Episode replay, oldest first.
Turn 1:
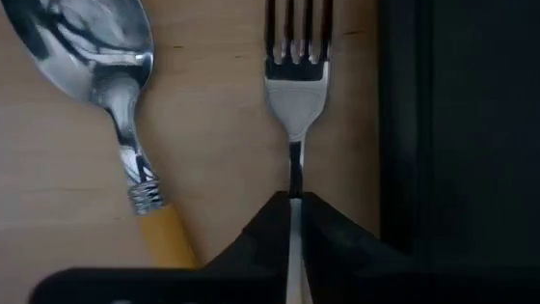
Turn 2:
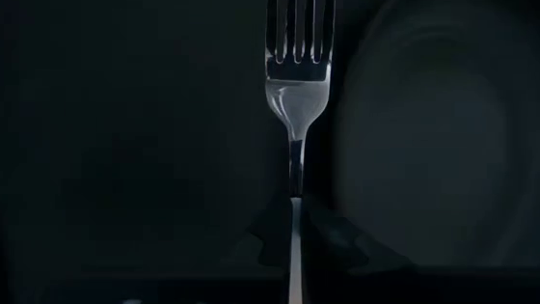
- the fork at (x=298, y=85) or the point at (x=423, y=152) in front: the fork at (x=298, y=85)
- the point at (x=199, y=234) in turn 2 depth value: 0.172 metres
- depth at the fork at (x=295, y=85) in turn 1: 0.103 metres
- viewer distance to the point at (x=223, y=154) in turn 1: 0.110 metres
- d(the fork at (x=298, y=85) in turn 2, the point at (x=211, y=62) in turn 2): 0.072 metres
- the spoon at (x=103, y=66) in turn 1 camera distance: 0.100 metres
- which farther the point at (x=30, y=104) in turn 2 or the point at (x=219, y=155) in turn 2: the point at (x=219, y=155) in turn 2
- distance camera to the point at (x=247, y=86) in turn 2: 0.175 metres
